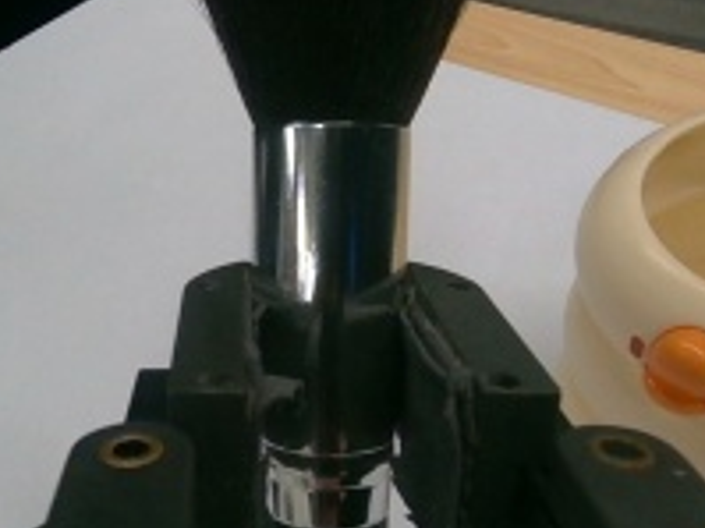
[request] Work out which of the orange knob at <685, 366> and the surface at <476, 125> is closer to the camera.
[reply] The orange knob at <685, 366>
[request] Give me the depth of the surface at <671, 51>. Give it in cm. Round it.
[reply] Approx. 47 centimeters
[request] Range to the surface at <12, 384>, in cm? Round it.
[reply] Approx. 31 centimeters
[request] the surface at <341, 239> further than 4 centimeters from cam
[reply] Yes
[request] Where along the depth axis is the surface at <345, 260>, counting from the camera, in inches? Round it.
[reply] Approx. 4 inches
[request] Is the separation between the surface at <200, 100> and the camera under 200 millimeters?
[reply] No
